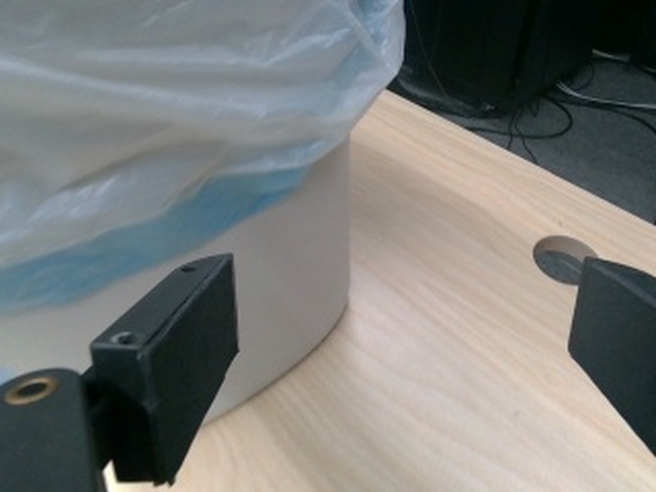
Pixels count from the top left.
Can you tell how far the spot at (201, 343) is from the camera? 8.3 cm
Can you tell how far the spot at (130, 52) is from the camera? 10.2 cm
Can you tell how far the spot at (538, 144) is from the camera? 152.1 cm
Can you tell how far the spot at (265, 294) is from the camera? 21.6 cm
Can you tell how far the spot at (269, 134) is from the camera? 13.4 cm
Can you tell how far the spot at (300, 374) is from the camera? 27.3 cm
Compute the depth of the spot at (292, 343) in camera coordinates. 25.7 cm
